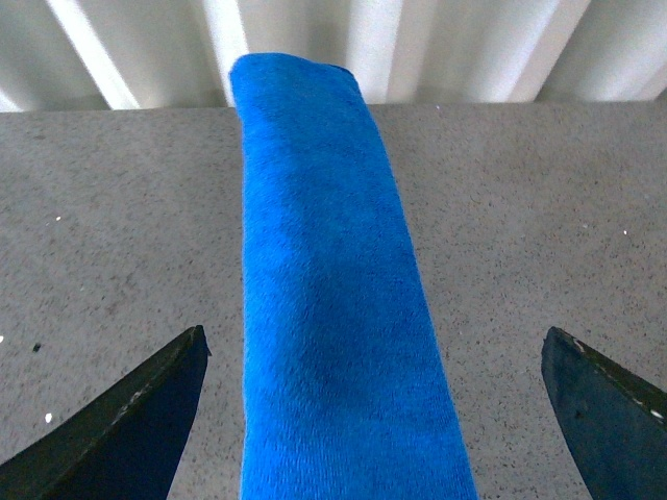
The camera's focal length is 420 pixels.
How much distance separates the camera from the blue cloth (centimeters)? ~19.7cm
